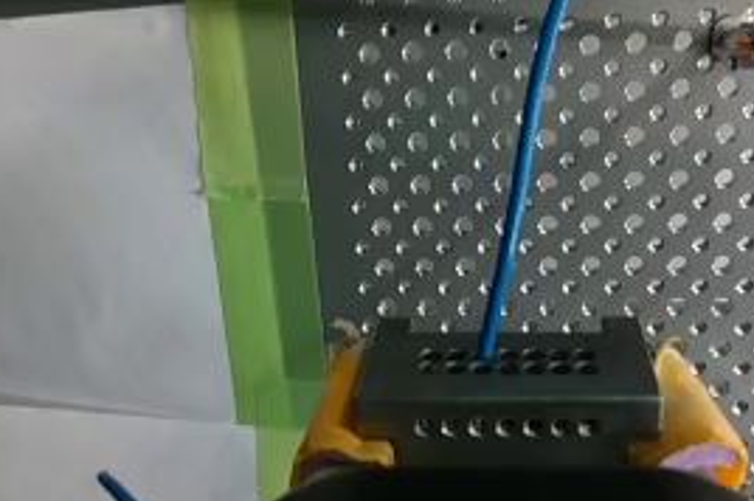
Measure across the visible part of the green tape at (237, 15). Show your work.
Real size ≈ 5.0 cm
Edges: (214, 245), (312, 233)
Apparent size = √((312 − 214)² + (245 − 233)²) = 99 px
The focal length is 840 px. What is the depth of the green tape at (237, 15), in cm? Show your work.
Distance = focal length × real size ÷ apparent size = 840 × 5.0 ÷ 99 = 42.4 cm
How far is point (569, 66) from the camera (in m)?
0.379
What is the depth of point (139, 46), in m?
0.397
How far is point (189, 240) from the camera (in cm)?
41.8
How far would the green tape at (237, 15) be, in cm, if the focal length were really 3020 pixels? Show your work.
Distance = focal length × real size ÷ apparent size = 3020 × 5.0 ÷ 99 = 152.5 cm
